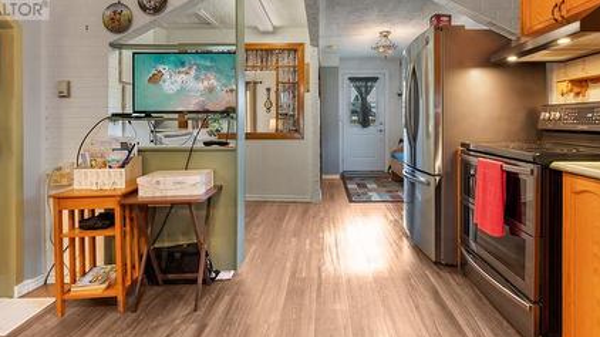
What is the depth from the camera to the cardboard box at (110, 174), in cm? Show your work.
Opposite edges: (72, 184), (142, 168)
True span across the view ≈ 41.8 cm
Span in the image = sqrt((142 - 72)^2 + (184 - 168)^2) = 72 px
Focal length ≈ 400 px
Depth = focal length * true span / span in the image = 400 * 41.8 / 72 = 232.2 cm
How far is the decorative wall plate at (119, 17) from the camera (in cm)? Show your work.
Opposite edges: (117, 1), (117, 34)
True span across the view ≈ 23.4 cm
Span in the image = 34 - 1 = 33 px
Depth = focal length * true span / span in the image = 400 * 23.4 / 33 = 283.6 cm
